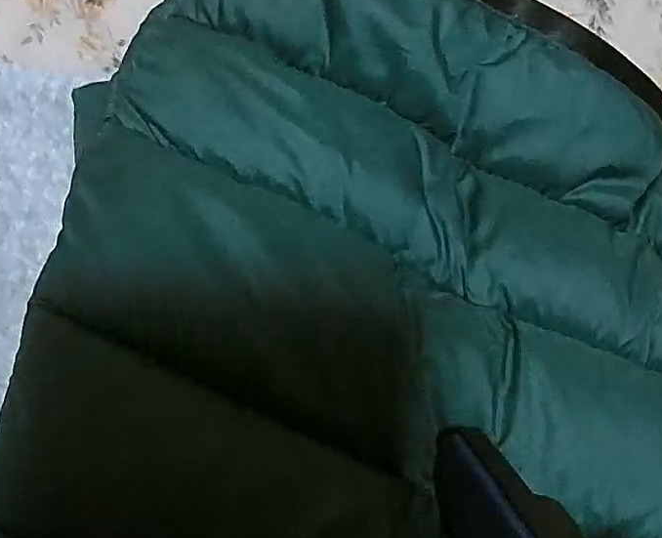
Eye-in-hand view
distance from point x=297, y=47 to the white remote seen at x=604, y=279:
White remote not found.
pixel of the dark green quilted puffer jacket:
x=451, y=262
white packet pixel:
White packet not found.
